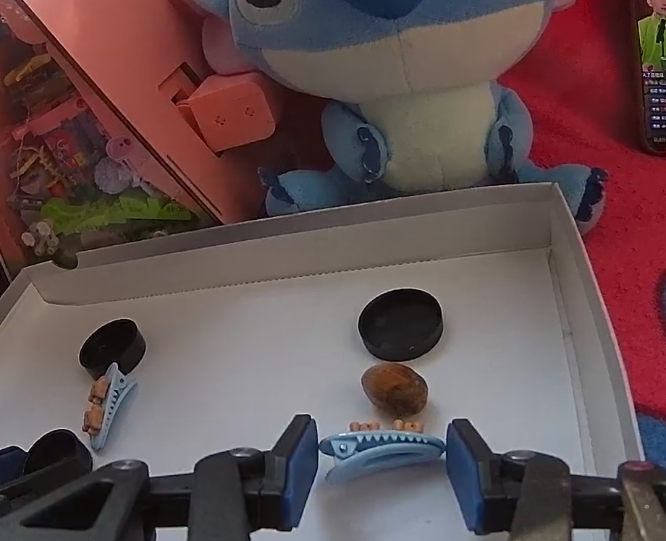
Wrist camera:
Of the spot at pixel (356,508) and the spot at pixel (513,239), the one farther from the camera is the spot at pixel (513,239).
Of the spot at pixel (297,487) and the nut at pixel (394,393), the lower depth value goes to the spot at pixel (297,487).
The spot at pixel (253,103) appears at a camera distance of 25.4 centimetres.
